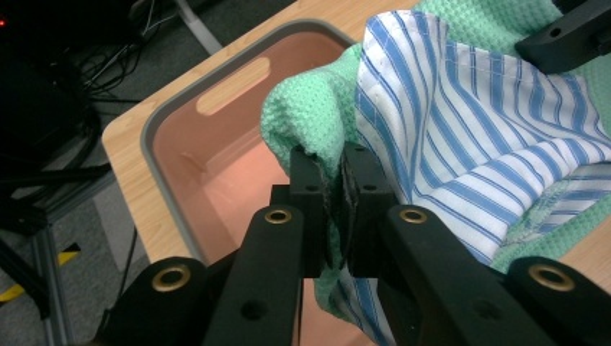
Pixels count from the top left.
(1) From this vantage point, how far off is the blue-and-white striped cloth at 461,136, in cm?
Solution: 10.5 cm.
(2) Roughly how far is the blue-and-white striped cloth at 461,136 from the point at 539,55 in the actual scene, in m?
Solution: 0.043 m.
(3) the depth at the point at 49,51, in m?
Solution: 1.460 m.
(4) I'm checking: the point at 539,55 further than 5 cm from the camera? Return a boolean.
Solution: True
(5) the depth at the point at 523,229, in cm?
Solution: 11.5 cm.
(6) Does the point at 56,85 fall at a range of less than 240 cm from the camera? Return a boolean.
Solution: True
